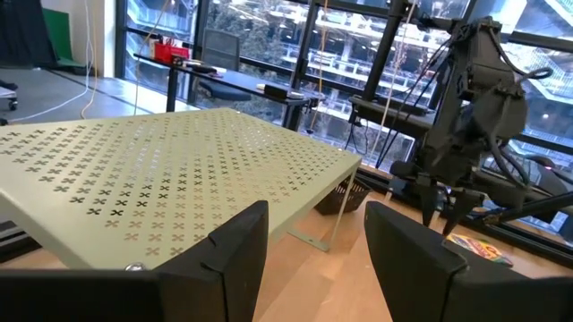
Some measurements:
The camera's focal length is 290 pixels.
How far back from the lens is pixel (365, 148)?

2.540m or so.

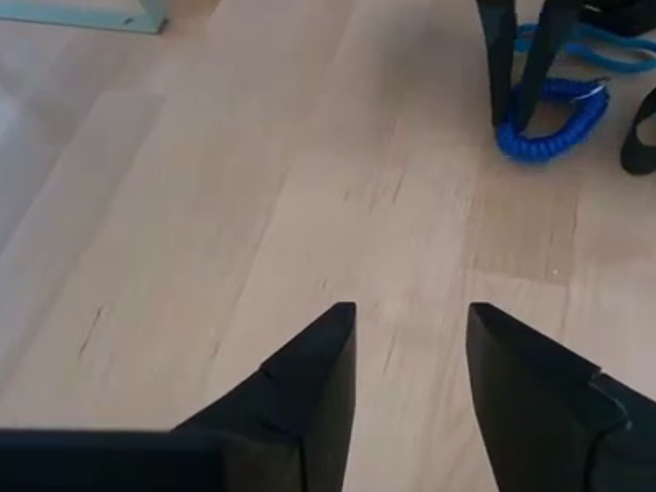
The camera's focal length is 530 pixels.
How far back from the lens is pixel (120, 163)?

0.302m or so.

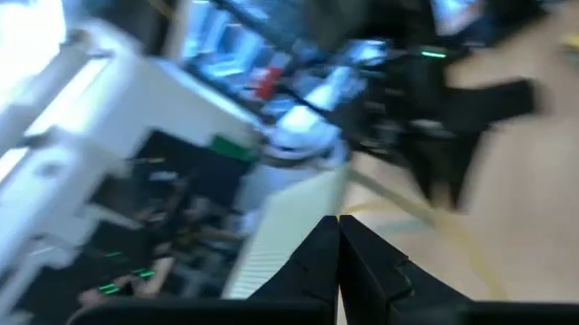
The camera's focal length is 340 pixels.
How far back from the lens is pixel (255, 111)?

4.257m or so.

